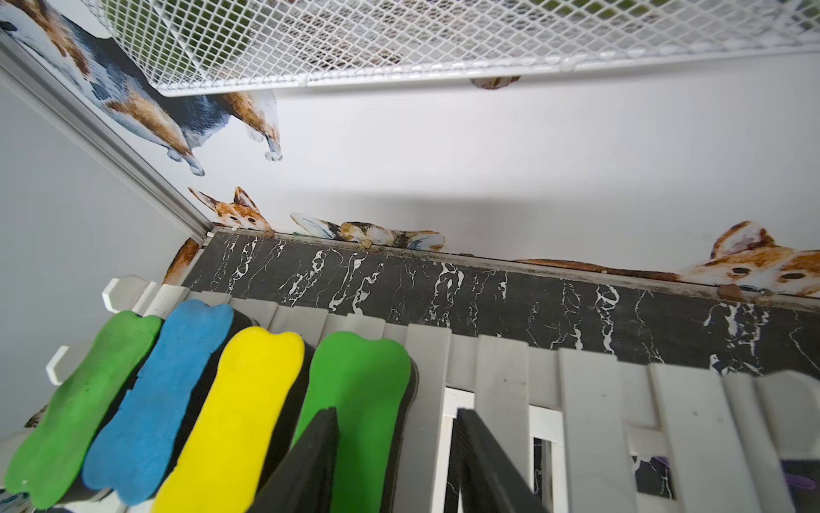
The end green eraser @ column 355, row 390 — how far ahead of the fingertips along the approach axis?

0.9 cm

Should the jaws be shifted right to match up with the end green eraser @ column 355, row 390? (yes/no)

No

